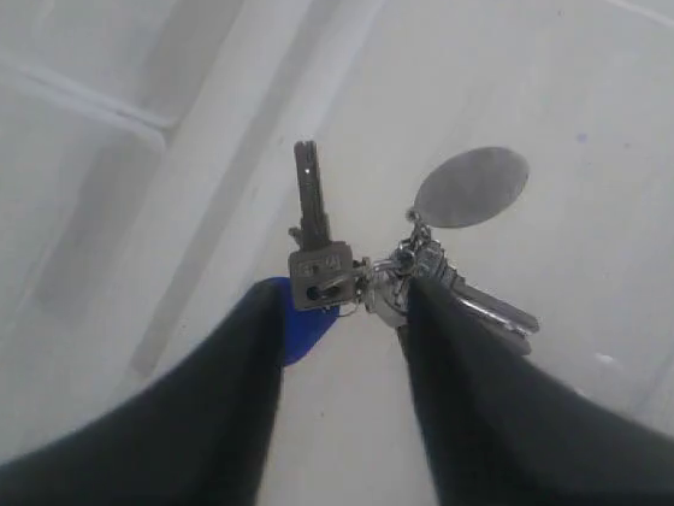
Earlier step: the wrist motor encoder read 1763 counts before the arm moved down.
Quick one: the spot at x=342, y=448 nearer the lens than the spot at x=135, y=116? True or false?
true
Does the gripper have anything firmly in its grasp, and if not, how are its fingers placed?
Nothing firmly grasped; fingers are open
How much more remote from the camera is the spot at x=88, y=376 than the grey tag at x=472, y=187? Reply in plain English.
6.1 cm farther.
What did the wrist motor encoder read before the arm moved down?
The wrist motor encoder read 1763 counts.
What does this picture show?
A bunch of keys with tags lies on a pale, scuffed surface, with two dark, blurry gripper fingers reaching in from the bottom edge.
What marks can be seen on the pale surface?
It has small dark specks and scuffs scattered over it.
